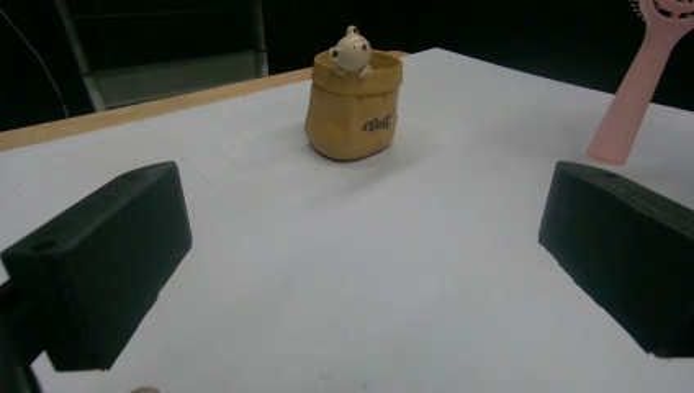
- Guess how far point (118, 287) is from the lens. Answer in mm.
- 64 mm
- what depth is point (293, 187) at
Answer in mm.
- 278 mm
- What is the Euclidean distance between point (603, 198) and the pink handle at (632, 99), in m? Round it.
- 0.27 m
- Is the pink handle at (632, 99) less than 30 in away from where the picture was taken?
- yes
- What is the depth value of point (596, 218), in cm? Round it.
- 7 cm
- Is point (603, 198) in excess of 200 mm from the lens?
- no
